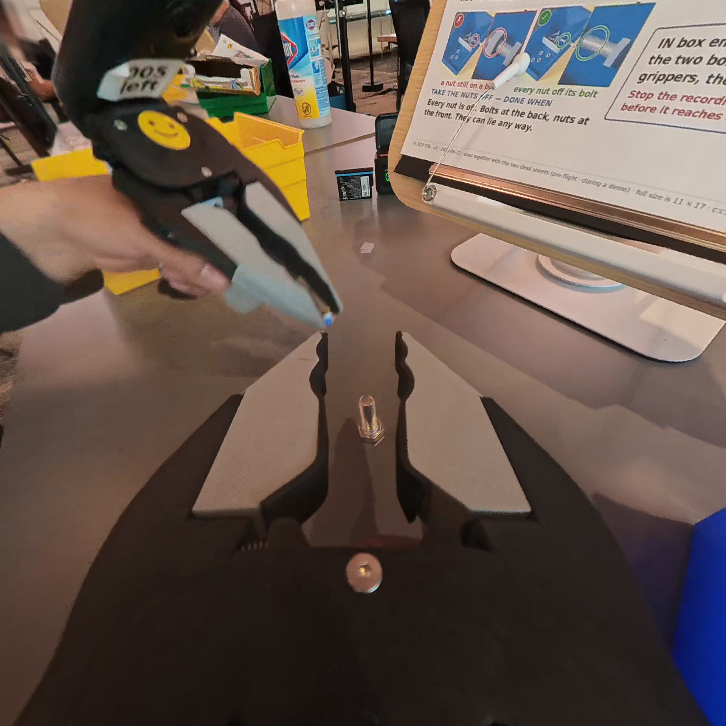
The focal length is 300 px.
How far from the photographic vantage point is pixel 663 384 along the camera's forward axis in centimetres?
21.5

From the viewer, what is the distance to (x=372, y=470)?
194 mm

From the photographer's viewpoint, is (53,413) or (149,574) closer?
(149,574)

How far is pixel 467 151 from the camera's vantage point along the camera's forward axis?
0.23 metres

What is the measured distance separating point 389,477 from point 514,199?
0.673ft

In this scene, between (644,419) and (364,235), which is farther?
(364,235)

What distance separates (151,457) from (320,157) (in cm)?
63.9

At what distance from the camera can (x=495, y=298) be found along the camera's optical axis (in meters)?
0.29

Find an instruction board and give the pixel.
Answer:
(570, 98)

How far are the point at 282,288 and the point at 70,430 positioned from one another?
205 millimetres

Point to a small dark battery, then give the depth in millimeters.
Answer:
(354, 184), 455 millimeters

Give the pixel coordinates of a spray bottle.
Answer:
(306, 67)

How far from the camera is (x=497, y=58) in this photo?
8.28 inches

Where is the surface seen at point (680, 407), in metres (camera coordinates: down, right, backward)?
(0.030, 0.211, -0.203)

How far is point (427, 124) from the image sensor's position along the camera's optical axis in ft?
0.82

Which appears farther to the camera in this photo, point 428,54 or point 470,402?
point 428,54

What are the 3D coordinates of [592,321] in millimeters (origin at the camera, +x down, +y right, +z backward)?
(-35, 192, -256)

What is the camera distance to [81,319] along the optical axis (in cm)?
32.8

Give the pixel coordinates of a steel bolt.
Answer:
(370, 420)

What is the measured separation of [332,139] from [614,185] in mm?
691

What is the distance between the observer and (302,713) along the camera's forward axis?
0.04 m
